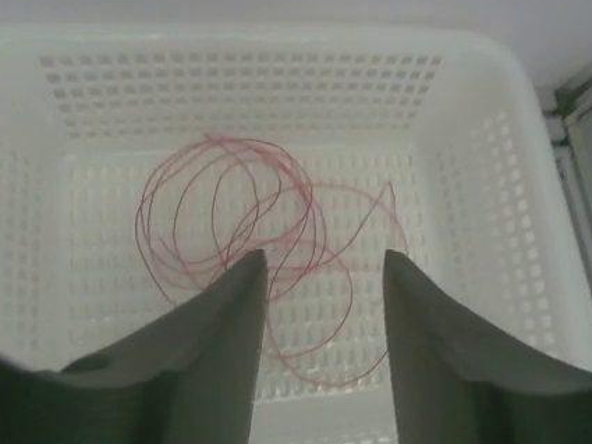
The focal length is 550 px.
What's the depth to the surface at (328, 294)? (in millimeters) The surface at (328, 294) sits about 392mm away.
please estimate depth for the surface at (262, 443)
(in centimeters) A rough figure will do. Around 36cm.
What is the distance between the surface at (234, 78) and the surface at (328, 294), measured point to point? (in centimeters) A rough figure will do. Estimated: 16cm.
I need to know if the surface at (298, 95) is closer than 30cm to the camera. No
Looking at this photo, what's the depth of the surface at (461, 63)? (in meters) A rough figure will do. Roughly 0.37m from the viewpoint.
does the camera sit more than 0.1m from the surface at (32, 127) Yes
